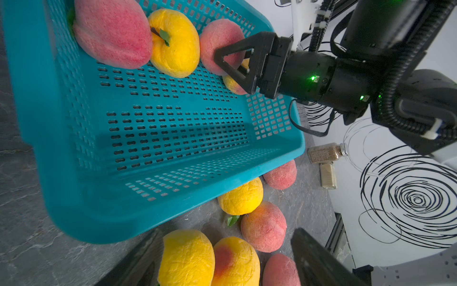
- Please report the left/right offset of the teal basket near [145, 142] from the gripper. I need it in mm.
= left 110
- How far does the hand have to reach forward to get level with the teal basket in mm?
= 131
